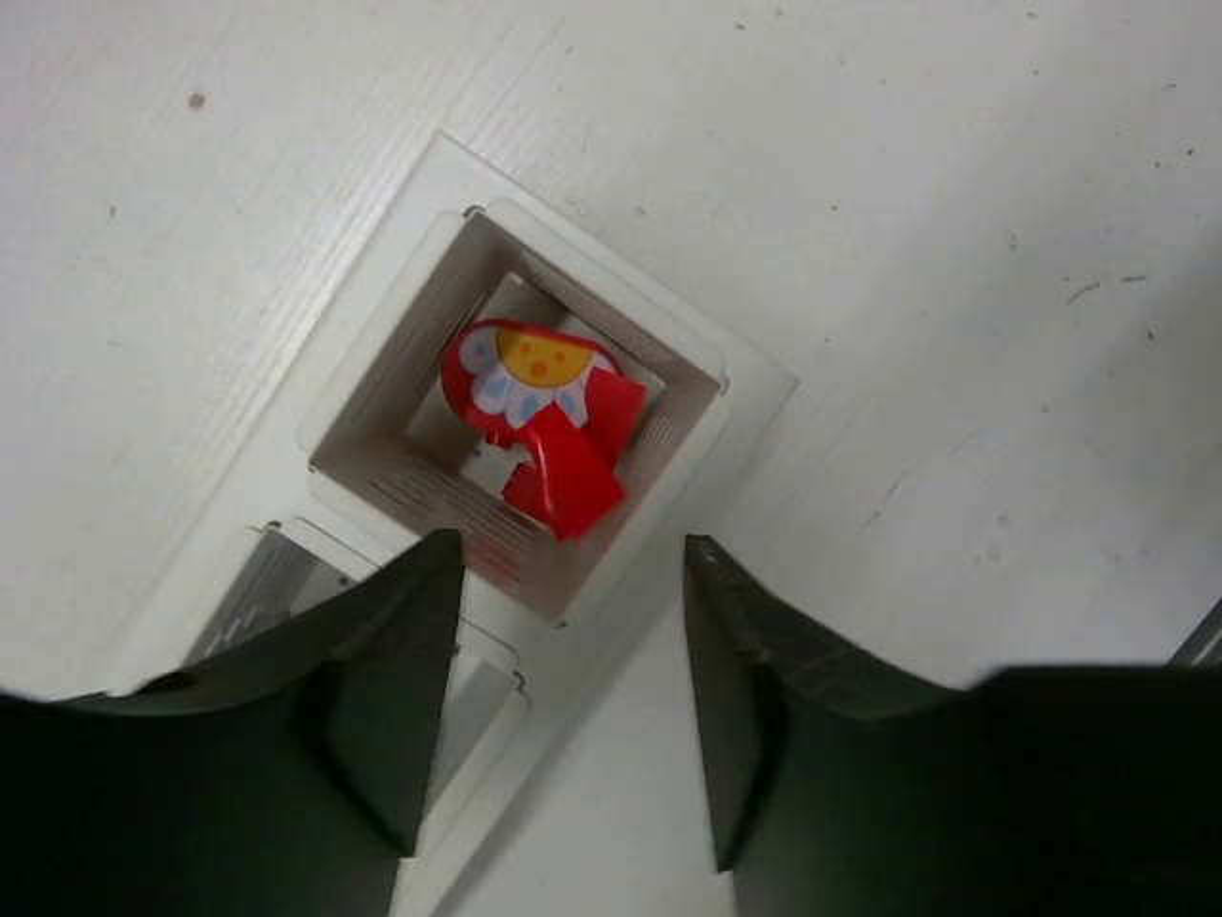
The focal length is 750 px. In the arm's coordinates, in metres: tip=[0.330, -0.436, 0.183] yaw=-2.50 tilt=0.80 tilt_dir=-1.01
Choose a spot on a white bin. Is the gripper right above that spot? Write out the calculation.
White bin: at (373, 371)
Going straight down, the gripper lands at: (562, 503)
Offset right in the picture ≈ -0.047 m
Offset up in the picture ≈ 0.036 m
Picture right, in the arm's axes = (cos(yaw), sin(yaw)) = (cos(-2.50), sin(-2.50)) = (-0.801, -0.598)
Picture up, in the arm's axes = (-sin(yaw), cos(yaw)) = (0.598, -0.801)
Move = offset right · picture right + offset up · picture up = -0.047 · (-0.801, -0.598) + 0.036 · (0.598, -0.801) = (0.059, -0.001) m
Target = tip + move = (0.330, -0.436) + (0.059, -0.001) = (0.389, -0.437) m
Distance to move = √(0.059² + (-0.001)²) = 0.059 m
Lined up (within 0.02 m)? 0.059 ≥ 0.02, so no
